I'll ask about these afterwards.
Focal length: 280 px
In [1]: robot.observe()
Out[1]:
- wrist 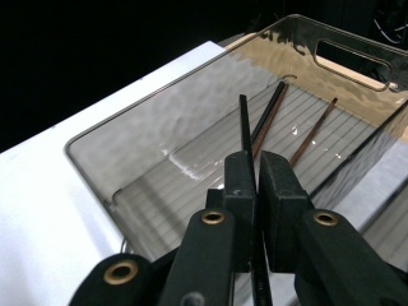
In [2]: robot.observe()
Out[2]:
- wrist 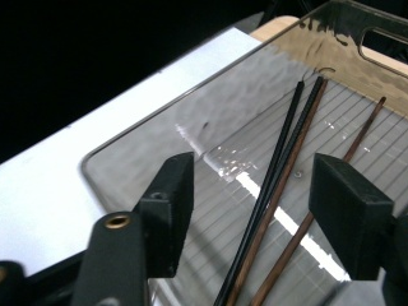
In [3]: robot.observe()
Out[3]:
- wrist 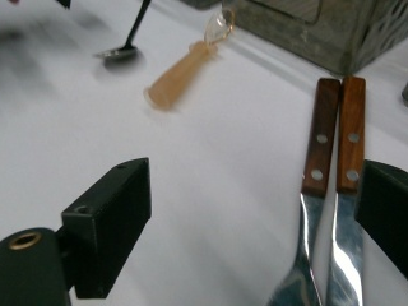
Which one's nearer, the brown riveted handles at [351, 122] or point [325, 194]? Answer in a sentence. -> It's point [325, 194].
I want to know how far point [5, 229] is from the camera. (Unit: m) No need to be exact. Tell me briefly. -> 0.16 m from the camera.
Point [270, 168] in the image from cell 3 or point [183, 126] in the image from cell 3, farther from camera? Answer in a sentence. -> Point [183, 126] in the image from cell 3 is farther.
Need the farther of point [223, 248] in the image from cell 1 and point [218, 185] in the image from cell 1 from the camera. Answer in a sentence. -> Point [218, 185] in the image from cell 1 sits farther back.
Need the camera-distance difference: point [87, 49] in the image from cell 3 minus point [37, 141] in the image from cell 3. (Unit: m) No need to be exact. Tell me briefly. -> 0.08 m, approximately.
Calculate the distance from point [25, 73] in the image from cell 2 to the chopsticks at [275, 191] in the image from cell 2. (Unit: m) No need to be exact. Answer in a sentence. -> They're about 0.46 m apart.
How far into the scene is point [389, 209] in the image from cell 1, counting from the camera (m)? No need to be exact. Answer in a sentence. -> Its depth is about 0.21 m.
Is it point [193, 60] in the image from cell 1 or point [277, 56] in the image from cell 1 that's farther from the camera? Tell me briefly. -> Farther: point [193, 60] in the image from cell 1
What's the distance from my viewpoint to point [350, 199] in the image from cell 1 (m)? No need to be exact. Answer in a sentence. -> The camera is 0.22 m from point [350, 199] in the image from cell 1.
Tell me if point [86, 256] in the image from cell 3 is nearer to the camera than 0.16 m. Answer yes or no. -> yes
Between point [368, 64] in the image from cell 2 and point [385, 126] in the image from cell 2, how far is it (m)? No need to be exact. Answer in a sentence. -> I get 0.06 m.
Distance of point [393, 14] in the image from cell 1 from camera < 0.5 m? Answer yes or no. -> no
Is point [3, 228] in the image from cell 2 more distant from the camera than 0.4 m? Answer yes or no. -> no
